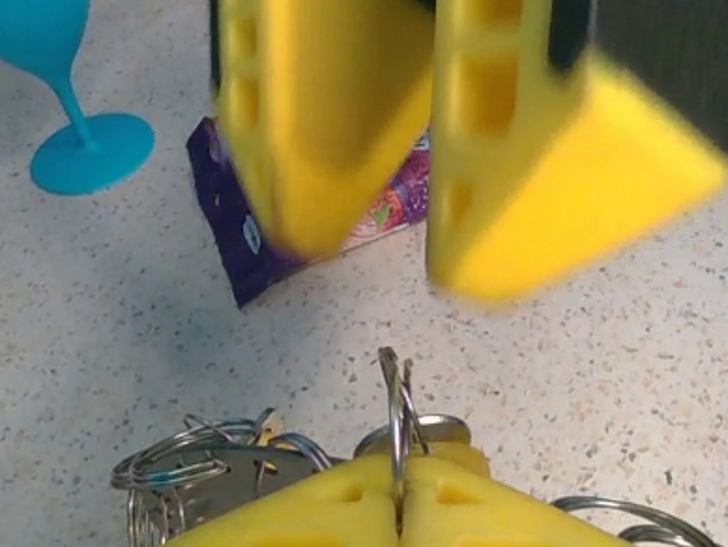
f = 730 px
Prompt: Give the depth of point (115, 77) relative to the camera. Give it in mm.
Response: 498 mm.

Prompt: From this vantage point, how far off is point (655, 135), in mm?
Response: 81 mm.

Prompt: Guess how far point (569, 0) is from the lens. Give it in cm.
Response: 7.3 cm.

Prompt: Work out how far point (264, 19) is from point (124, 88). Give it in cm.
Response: 39.7 cm.

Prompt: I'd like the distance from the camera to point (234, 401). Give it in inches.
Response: 12.5 in.

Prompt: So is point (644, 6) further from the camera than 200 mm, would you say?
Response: No.

